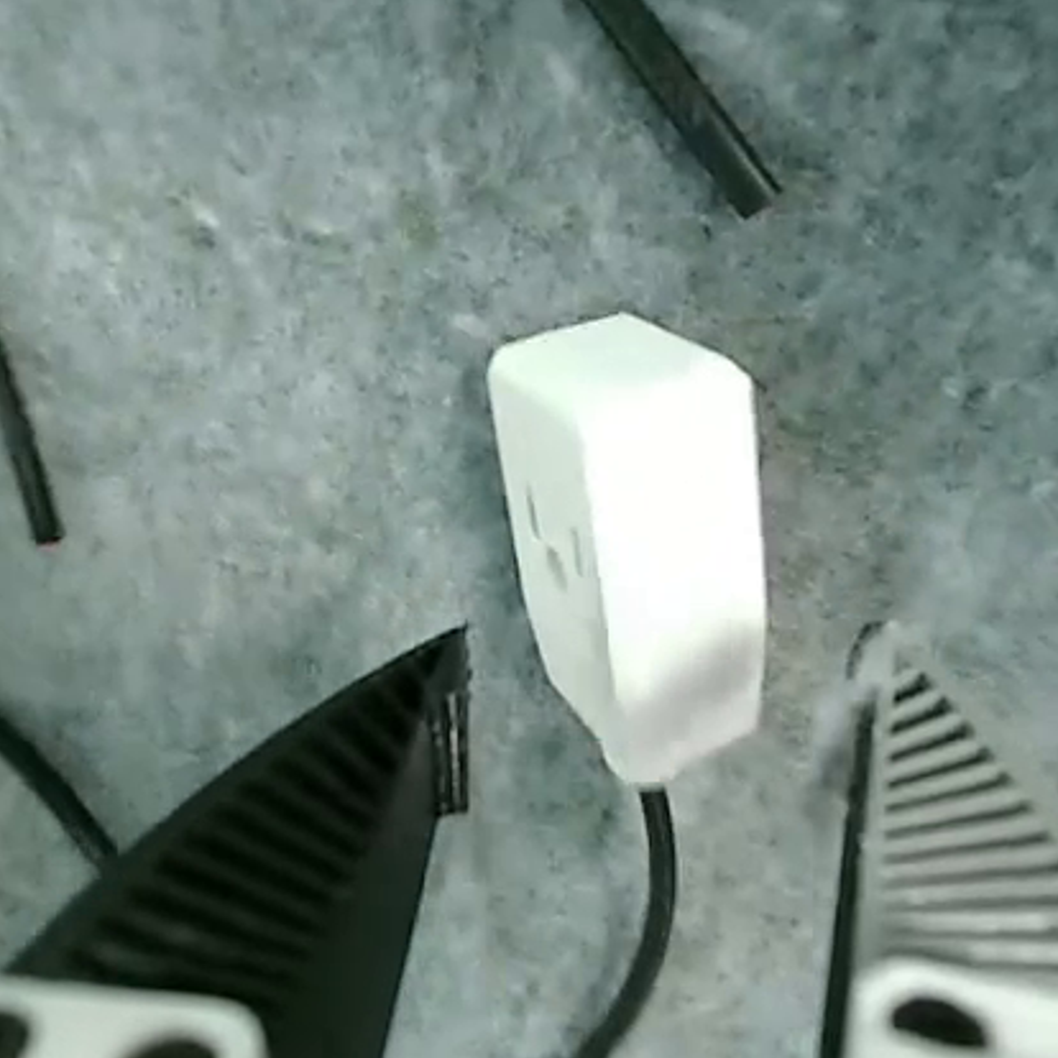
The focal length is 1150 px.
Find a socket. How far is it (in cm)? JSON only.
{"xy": [624, 522], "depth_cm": 11.8}
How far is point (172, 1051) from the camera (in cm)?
7.2
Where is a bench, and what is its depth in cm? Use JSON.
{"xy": [1038, 394], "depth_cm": 14.2}
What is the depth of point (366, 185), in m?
0.144
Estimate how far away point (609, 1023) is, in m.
0.179
